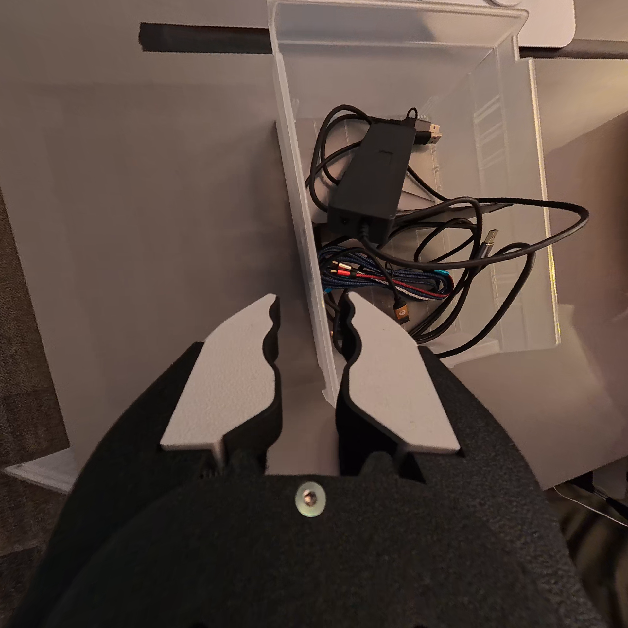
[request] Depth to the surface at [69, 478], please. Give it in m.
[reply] 0.393 m
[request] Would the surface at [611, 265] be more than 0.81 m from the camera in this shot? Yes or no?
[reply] no
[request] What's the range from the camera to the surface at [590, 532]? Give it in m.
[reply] 0.388 m
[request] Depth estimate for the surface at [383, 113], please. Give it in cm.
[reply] 29.7 cm
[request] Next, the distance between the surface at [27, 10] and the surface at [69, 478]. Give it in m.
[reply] 0.543 m
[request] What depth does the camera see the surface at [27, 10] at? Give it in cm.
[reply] 22.2 cm
